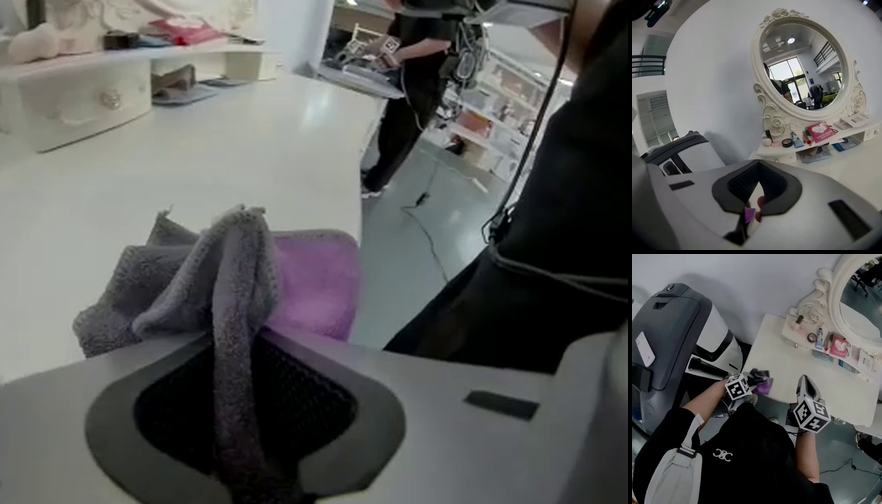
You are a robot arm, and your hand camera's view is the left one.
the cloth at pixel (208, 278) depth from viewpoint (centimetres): 10
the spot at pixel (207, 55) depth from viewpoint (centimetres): 42
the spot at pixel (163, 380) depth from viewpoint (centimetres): 6
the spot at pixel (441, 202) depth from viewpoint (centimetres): 239
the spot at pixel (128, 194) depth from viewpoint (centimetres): 16
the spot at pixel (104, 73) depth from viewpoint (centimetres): 15
